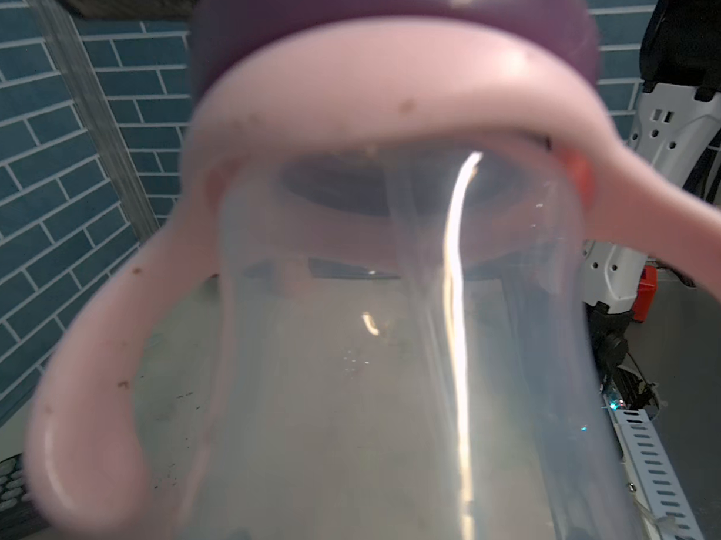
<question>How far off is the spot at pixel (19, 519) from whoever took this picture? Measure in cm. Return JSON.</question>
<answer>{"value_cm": 42.2}</answer>
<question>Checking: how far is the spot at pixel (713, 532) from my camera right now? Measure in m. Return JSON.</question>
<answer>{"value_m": 0.331}</answer>
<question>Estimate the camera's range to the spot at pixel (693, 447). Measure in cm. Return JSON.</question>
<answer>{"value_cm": 40.1}</answer>
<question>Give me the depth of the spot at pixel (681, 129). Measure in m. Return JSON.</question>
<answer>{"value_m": 0.311}</answer>
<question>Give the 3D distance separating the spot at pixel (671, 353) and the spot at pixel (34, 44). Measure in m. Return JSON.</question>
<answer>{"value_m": 1.014}</answer>
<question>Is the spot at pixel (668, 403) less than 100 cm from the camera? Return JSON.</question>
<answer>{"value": true}</answer>
